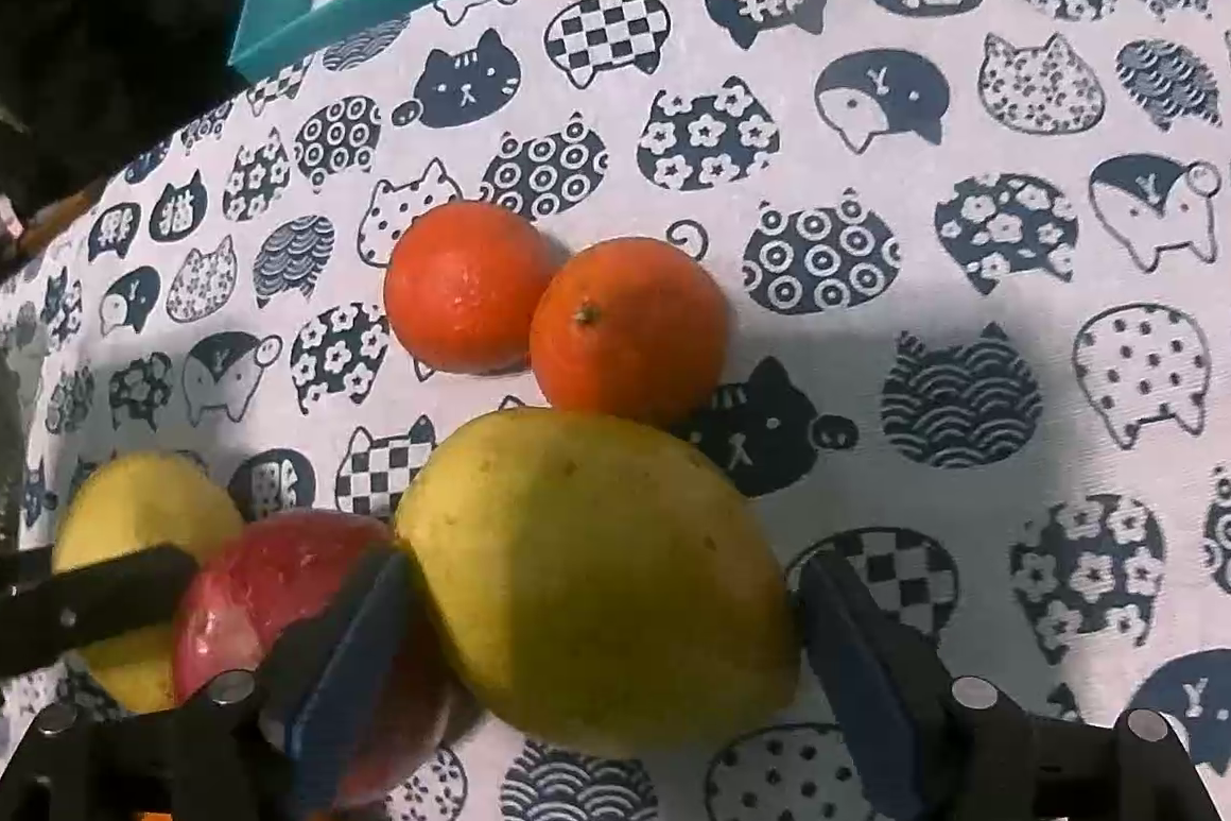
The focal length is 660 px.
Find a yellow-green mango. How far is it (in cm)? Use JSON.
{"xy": [595, 578], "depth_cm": 10.1}
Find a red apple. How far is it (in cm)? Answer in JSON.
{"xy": [257, 576], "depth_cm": 11.8}
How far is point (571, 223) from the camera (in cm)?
18.7
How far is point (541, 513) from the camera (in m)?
0.105
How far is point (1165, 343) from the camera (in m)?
0.119
